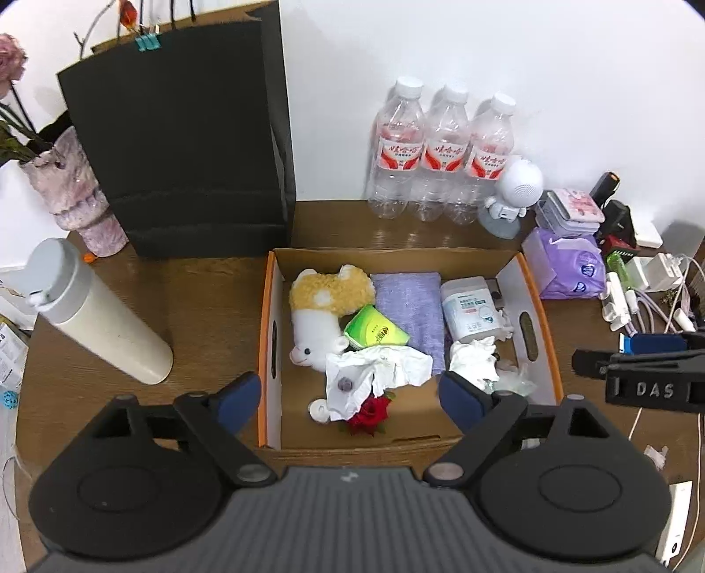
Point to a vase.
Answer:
(74, 194)

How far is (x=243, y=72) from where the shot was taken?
231 millimetres

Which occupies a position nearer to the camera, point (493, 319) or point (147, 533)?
point (147, 533)

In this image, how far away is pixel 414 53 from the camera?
0.313 m

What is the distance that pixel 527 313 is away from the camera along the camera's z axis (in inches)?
15.10

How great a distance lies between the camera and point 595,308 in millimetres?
449

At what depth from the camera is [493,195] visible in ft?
1.569

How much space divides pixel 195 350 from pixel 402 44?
0.456 m

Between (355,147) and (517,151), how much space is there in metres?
0.258

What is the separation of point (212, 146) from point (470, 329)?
356 millimetres

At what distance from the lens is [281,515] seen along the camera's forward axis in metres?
0.047

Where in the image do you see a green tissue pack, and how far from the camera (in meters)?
(375, 331), 0.369 meters

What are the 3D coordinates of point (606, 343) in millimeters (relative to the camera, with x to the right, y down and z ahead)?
(420, 79, 418)

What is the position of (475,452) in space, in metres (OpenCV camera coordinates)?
(0.029, 0.036, 0.066)

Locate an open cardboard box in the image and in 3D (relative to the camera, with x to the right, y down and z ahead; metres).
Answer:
[544, 334], at (0.234, 0.047, 0.348)

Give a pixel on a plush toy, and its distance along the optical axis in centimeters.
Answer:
(324,303), 36.6 centimeters

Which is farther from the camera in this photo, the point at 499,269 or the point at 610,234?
the point at 610,234

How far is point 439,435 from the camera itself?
34.8cm

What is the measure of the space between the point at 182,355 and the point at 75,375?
0.195 metres

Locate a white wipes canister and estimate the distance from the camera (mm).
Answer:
(469, 308), 385 mm

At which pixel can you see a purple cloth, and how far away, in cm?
[412, 308], 39.9 cm

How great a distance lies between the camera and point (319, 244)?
479 millimetres

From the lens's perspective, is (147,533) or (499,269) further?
(499,269)
